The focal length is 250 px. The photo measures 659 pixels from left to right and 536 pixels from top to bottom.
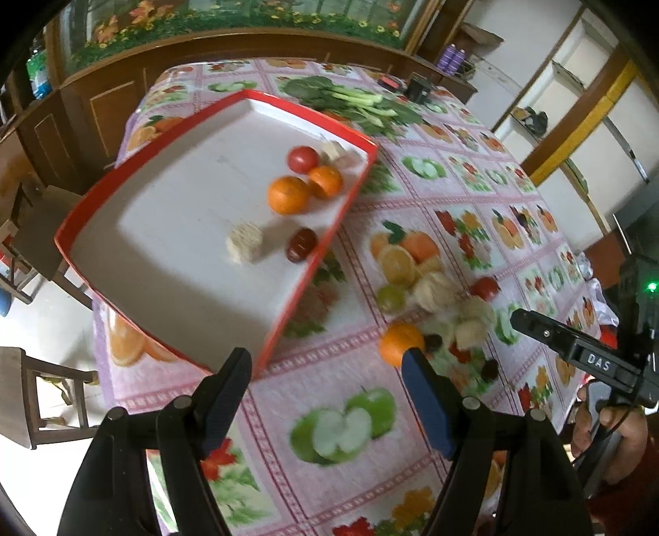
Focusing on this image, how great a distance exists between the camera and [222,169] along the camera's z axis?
0.217 metres

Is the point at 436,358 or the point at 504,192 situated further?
the point at 504,192

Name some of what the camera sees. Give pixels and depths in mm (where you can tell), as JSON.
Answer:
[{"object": "tomato", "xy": [302, 159], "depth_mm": 220}, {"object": "green fruit", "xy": [390, 298], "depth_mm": 198}, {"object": "dark red fruit", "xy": [302, 245], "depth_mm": 188}, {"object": "fruit-print tablecloth", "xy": [370, 474], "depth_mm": 149}, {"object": "red-rimmed white tray", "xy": [103, 231]}, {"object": "wooden cabinet", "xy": [103, 102]}]

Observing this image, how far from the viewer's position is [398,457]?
160 millimetres

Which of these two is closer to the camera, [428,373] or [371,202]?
[428,373]

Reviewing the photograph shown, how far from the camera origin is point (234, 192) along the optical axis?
209mm

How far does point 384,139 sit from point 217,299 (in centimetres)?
32.7

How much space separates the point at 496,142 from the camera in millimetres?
490

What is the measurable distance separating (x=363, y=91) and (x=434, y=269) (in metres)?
0.415

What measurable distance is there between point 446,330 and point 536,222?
1.363 ft

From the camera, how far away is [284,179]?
193 mm

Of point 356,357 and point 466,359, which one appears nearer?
point 356,357

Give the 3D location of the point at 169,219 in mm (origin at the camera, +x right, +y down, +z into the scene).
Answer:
(-131, -54, 179)

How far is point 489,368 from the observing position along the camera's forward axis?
20.3cm

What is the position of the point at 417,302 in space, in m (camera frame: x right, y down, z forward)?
(0.085, 0.018, 0.224)

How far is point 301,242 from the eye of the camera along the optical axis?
18.8 centimetres

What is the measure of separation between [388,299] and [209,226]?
0.157 metres

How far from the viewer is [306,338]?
183 millimetres
